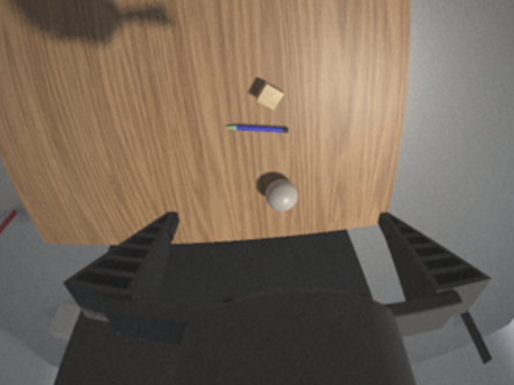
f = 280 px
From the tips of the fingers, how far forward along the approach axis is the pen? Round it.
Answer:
Around 32 cm
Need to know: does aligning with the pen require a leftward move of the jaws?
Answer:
Yes
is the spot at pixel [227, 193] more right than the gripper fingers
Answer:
No
